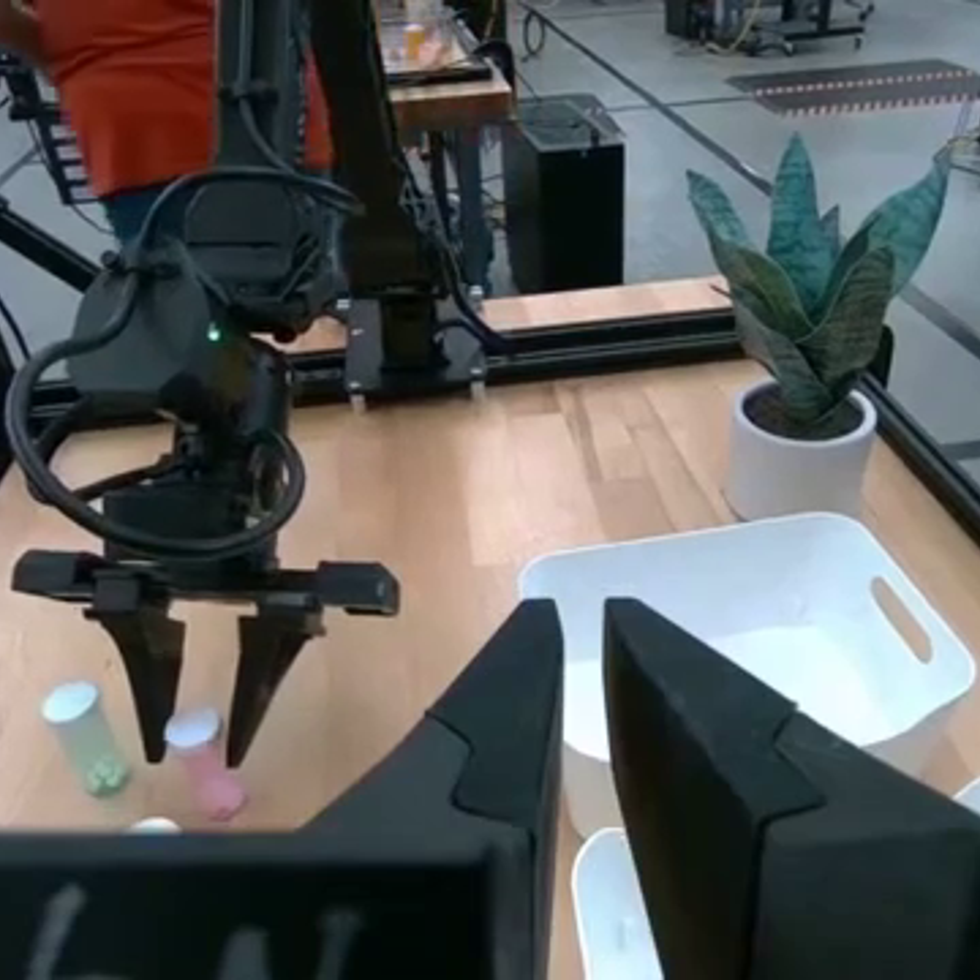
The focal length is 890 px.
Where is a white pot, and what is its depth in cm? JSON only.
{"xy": [793, 475], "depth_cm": 58.0}
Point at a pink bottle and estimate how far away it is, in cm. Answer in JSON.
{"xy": [194, 725], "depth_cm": 42.7}
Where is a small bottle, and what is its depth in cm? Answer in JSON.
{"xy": [72, 711], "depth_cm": 42.9}
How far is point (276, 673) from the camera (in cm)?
42.1
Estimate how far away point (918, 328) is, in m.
2.699
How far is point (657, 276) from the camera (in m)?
3.008
